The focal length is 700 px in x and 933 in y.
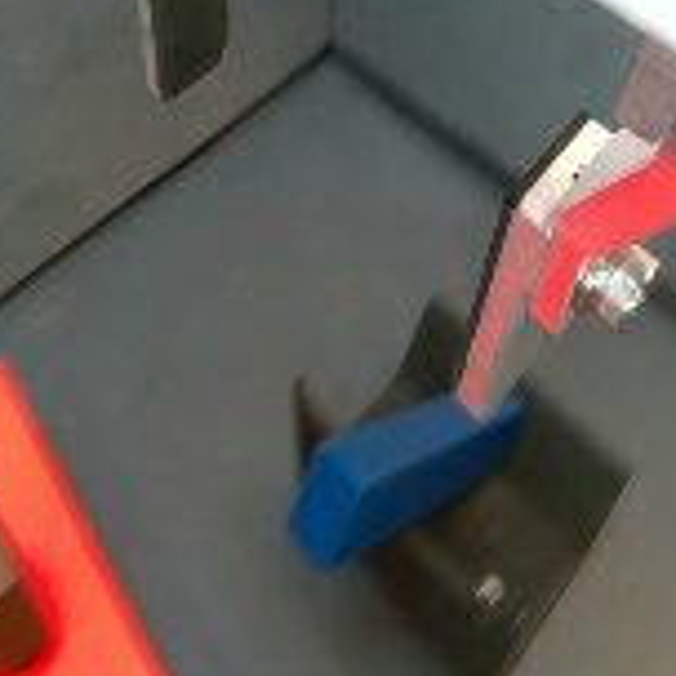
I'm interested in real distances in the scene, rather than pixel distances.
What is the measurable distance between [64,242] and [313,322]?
172 mm

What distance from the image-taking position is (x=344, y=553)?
0.251 metres

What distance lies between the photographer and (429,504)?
304 millimetres

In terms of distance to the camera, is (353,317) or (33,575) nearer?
(33,575)

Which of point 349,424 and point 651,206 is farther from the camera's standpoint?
point 349,424

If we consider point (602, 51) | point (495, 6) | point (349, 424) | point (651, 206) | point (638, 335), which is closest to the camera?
point (651, 206)

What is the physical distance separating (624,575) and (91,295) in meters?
0.331

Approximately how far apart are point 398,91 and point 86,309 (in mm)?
258

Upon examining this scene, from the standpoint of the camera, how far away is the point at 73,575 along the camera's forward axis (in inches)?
11.56

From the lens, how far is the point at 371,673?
1.073 feet

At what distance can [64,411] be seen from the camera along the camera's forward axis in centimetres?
39.6

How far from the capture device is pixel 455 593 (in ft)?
0.933

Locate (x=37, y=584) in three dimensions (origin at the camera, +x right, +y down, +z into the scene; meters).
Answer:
(-0.130, 0.081, 0.291)

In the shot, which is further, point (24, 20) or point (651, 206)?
point (24, 20)

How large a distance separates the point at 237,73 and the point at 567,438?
30.9cm

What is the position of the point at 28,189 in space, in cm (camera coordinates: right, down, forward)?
(-20.1, -7.3, 43.7)

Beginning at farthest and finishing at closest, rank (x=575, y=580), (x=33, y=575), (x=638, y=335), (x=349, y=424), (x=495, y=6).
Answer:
(x=495, y=6), (x=638, y=335), (x=349, y=424), (x=575, y=580), (x=33, y=575)

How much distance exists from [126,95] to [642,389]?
355 mm

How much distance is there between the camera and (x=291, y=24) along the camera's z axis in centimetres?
54.0

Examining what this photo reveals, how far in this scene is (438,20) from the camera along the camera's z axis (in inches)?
20.20

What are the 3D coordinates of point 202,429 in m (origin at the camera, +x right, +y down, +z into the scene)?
(-0.077, 0.039, 0.391)

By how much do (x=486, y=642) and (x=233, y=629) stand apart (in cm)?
12.3

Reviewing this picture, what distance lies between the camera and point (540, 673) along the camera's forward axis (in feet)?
1.078
